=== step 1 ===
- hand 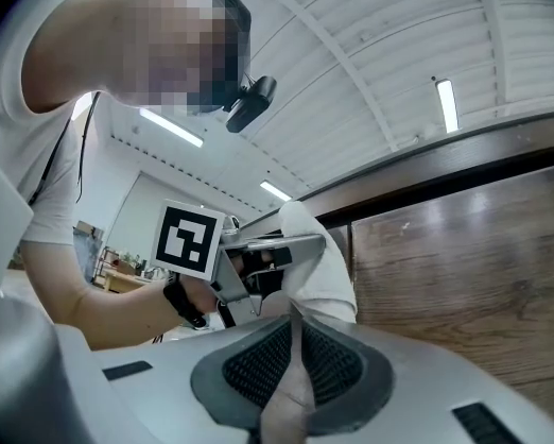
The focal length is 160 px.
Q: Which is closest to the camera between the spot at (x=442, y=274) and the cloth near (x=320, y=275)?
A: spot at (x=442, y=274)
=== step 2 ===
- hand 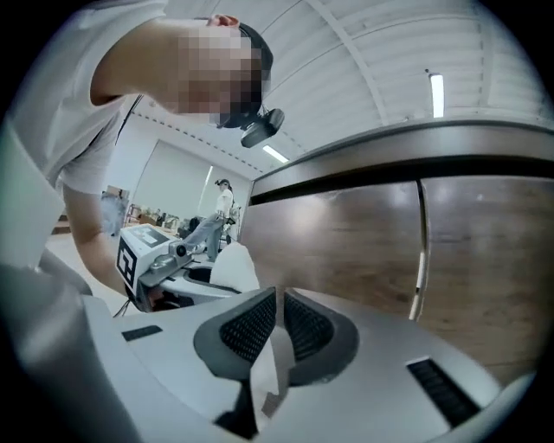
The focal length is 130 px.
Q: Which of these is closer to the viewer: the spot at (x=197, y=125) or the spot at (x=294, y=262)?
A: spot at (x=294, y=262)
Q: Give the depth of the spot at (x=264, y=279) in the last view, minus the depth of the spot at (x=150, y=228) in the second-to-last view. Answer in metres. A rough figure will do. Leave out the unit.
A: -3.0
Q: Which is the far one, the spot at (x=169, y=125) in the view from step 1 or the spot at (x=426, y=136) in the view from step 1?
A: spot at (x=169, y=125) in the view from step 1
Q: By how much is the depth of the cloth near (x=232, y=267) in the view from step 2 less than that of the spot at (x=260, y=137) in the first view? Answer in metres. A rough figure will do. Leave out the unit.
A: 2.5
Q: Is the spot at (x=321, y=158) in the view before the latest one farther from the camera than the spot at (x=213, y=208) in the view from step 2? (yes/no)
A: No
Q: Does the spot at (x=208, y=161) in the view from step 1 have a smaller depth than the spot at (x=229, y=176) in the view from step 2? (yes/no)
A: Yes
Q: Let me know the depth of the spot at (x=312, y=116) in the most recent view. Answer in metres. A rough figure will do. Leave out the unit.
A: 2.0
